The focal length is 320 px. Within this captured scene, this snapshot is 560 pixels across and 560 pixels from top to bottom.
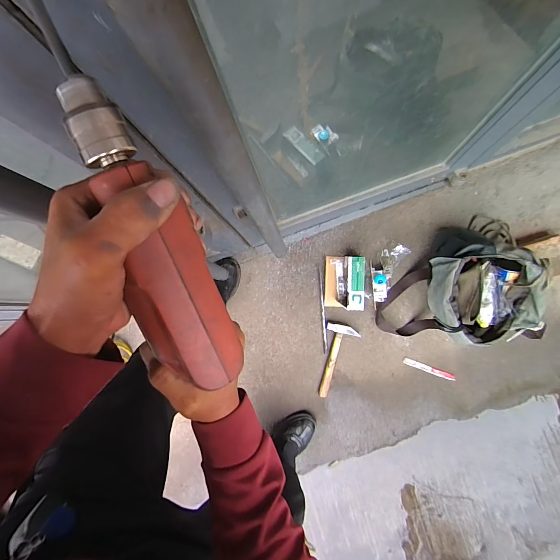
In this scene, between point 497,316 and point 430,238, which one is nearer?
point 497,316

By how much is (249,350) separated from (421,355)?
1.738 ft

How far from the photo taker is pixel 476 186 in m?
0.859

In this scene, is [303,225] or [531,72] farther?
[303,225]

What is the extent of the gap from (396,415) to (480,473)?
0.246 m

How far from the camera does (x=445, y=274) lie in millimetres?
790

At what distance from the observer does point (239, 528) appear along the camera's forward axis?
29.0 centimetres

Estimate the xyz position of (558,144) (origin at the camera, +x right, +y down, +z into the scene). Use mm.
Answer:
(653, -320, 769)

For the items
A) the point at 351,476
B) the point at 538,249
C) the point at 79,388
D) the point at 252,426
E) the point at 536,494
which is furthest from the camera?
the point at 351,476

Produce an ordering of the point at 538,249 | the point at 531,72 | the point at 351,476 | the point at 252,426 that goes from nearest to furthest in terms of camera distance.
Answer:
the point at 252,426 → the point at 531,72 → the point at 538,249 → the point at 351,476

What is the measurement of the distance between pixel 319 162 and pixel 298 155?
95mm

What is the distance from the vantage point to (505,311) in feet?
2.443

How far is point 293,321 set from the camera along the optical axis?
40.52 inches

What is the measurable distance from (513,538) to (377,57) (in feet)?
4.313

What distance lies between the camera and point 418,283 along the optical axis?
0.943 m

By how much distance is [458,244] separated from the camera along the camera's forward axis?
0.783 metres

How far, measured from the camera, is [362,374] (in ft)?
3.348

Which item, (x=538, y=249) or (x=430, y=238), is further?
(x=430, y=238)

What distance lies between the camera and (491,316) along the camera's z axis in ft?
2.488

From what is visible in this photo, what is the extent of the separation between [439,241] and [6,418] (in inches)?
36.95

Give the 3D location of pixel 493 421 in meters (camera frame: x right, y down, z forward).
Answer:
(0.586, 0.389, 0.905)

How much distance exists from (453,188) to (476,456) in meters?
0.744

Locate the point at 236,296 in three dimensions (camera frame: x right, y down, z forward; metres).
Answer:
(-0.142, 0.054, 1.030)
